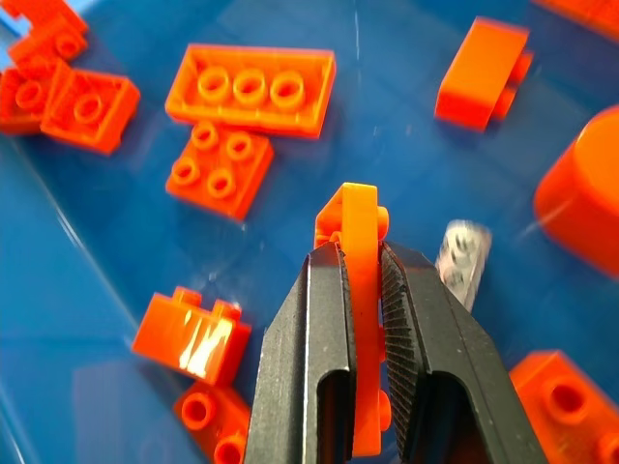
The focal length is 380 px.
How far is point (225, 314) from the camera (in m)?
0.124
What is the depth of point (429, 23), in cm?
15.8
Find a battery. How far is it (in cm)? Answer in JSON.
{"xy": [461, 262], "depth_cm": 11.0}
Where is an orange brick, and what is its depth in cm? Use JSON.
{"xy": [357, 227], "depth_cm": 10.0}
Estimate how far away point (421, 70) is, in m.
0.151
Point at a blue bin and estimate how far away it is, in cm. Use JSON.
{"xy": [117, 243], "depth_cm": 15.0}
